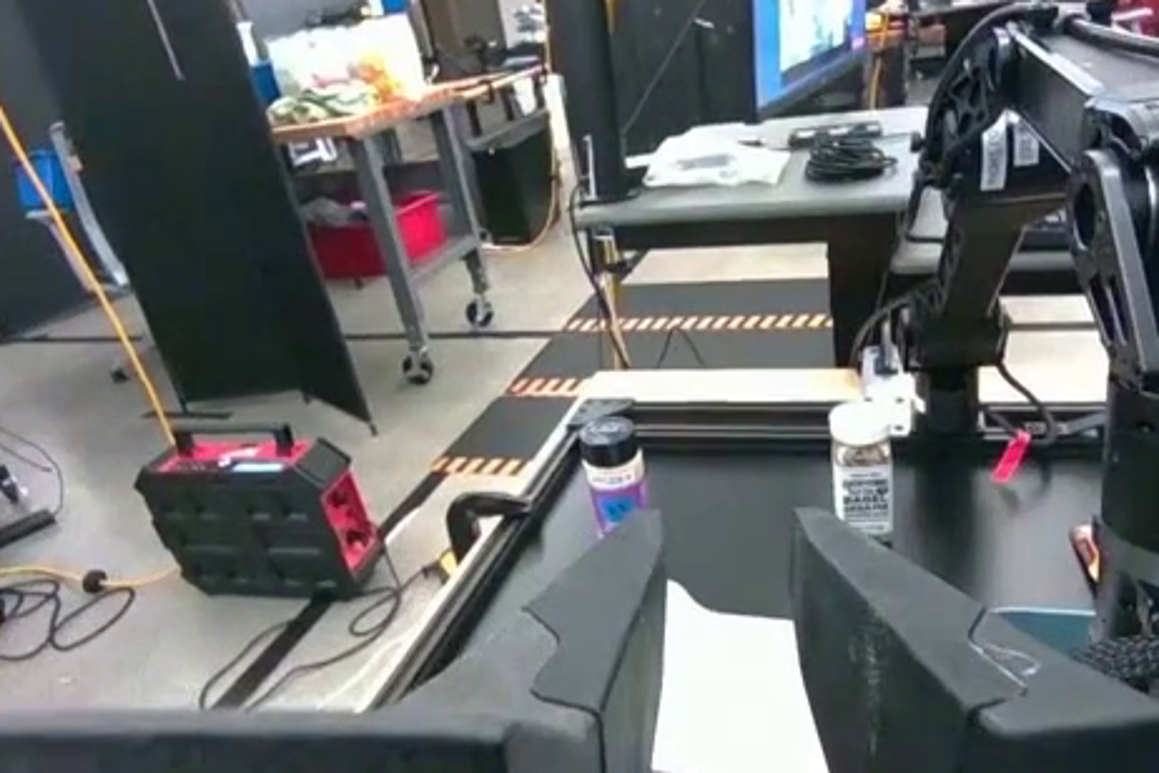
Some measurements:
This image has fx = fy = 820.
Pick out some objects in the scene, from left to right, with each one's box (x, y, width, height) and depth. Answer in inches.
- red black power station: [135, 424, 246, 173]; 78.0 in
- red plastic bin: [309, 193, 138, 88]; 125.9 in
- white plastic bag: [645, 131, 145, 57]; 48.5 in
- black coiled cable: [805, 138, 91, 45]; 42.9 in
- clear spice jar: [828, 402, 65, 140]; 23.9 in

